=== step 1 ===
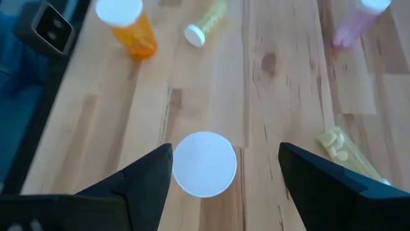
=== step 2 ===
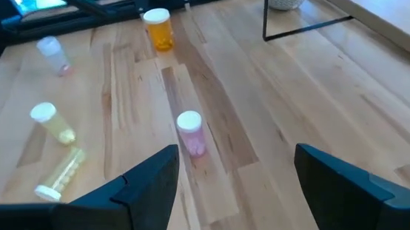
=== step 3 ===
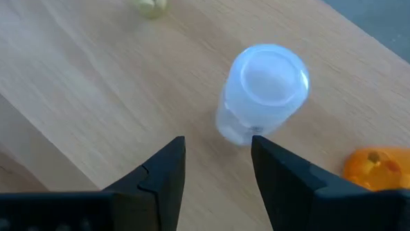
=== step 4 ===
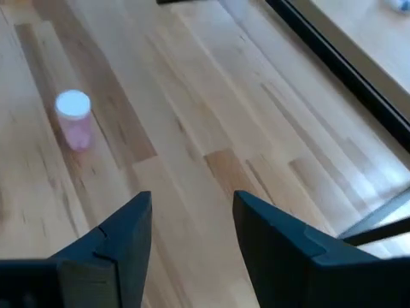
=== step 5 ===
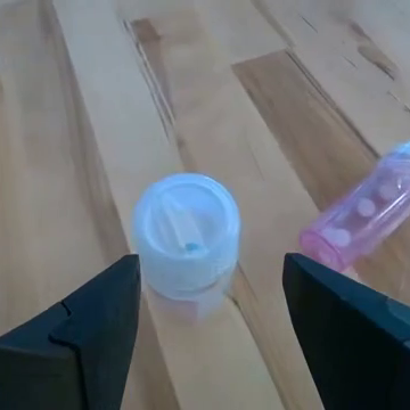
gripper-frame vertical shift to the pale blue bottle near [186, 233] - up 12mm
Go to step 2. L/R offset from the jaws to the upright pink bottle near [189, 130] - left 41mm
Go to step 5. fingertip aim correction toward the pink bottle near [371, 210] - right 68mm and up 1mm
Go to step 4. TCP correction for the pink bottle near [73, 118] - left 89mm and up 5mm
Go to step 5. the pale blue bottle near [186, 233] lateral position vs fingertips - left 9mm
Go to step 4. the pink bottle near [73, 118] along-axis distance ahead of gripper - 123mm
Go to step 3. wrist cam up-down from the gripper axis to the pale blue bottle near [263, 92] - up 29mm
